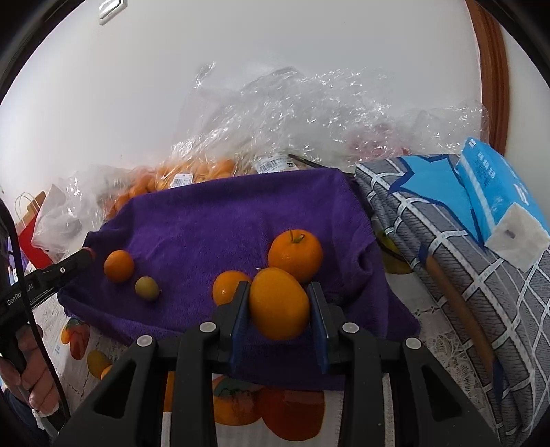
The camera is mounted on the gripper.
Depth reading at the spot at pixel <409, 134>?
Somewhere near 0.274 m.
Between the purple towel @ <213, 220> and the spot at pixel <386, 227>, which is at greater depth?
The more distant is the purple towel @ <213, 220>.
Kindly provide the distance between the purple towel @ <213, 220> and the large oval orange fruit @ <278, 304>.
Close to 0.189 m.
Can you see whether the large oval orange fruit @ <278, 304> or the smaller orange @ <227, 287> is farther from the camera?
The smaller orange is deeper.
